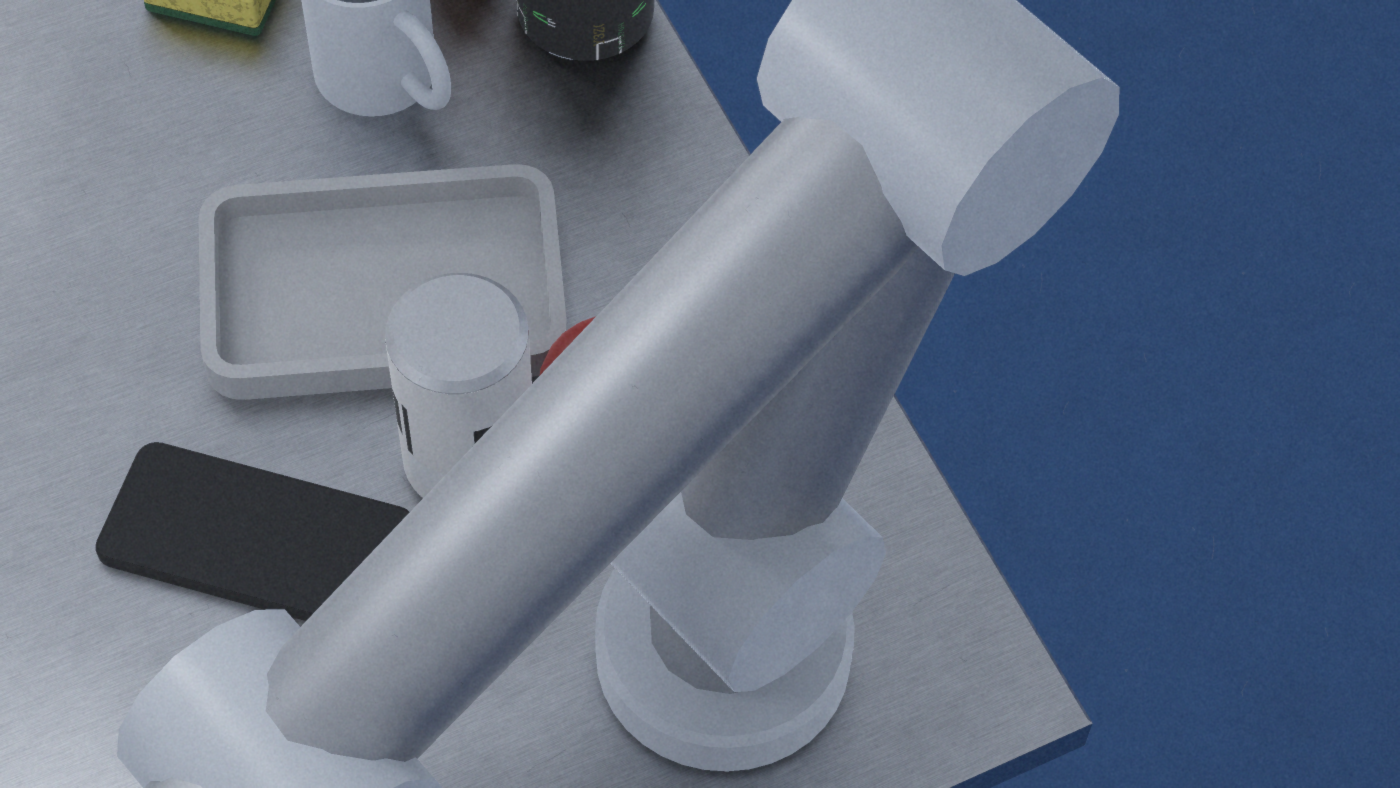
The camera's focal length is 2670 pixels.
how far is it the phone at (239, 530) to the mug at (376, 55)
about 0.3 m

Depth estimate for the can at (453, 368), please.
about 1.2 m

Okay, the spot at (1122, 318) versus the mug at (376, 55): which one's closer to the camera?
the mug at (376, 55)

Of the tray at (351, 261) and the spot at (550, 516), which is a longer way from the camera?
the tray at (351, 261)

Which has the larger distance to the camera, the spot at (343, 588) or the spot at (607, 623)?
the spot at (607, 623)

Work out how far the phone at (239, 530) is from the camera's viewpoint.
about 1.3 m

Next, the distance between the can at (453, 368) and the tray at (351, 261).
about 0.2 m

